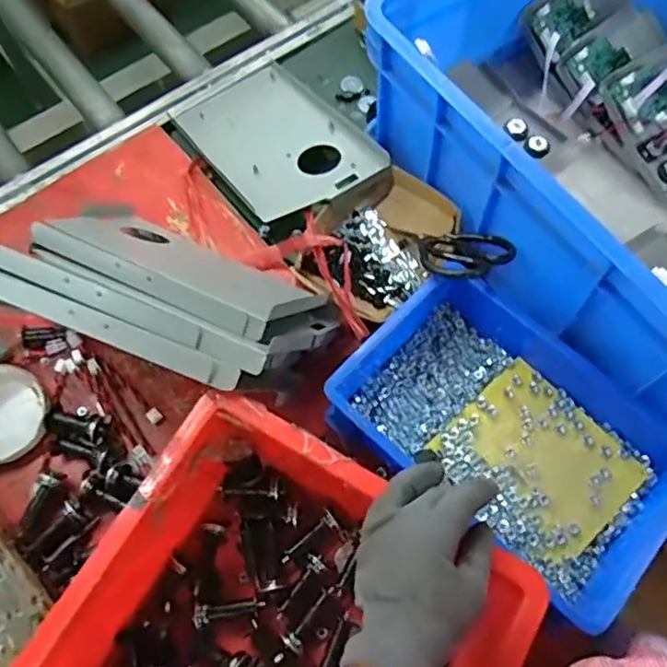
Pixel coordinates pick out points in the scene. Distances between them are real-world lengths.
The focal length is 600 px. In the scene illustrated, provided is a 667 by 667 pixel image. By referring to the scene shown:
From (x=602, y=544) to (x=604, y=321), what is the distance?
0.685 feet

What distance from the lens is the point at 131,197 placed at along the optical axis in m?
0.745

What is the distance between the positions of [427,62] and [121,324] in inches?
14.59

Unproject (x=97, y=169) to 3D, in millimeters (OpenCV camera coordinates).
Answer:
(-297, -207, 759)

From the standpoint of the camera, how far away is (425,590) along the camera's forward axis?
14.32 inches

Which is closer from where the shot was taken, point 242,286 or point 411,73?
point 411,73

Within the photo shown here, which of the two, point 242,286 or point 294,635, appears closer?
point 294,635

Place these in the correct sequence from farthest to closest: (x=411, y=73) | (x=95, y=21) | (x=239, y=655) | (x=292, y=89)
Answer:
(x=95, y=21)
(x=292, y=89)
(x=411, y=73)
(x=239, y=655)

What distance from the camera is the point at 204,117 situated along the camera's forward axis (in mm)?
791

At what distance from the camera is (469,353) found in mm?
643

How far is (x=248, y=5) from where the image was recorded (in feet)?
3.020

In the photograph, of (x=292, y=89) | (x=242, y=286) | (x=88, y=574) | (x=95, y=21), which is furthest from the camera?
(x=95, y=21)

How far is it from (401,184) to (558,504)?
1.291ft

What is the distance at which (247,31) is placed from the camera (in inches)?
36.73

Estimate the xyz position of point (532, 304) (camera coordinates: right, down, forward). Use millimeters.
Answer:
(209, -30, 633)

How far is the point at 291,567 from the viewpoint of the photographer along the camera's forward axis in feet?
1.851

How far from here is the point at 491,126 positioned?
0.542 metres

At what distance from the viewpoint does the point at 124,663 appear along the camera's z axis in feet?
1.726

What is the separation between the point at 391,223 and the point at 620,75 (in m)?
0.315

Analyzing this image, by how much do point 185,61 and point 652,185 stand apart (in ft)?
2.155

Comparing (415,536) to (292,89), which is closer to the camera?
(415,536)

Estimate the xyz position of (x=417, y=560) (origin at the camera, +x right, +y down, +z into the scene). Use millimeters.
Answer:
(52, 141, 375)

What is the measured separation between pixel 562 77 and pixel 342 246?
13.49 inches
